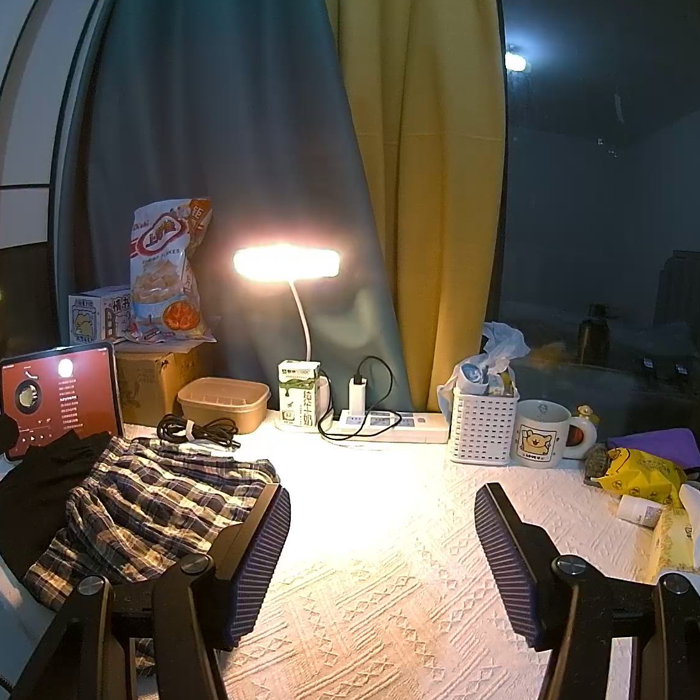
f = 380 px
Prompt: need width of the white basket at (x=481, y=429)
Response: Looks like 3.8 inches.

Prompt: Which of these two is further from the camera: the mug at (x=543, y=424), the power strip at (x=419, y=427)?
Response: The power strip sits farther back.

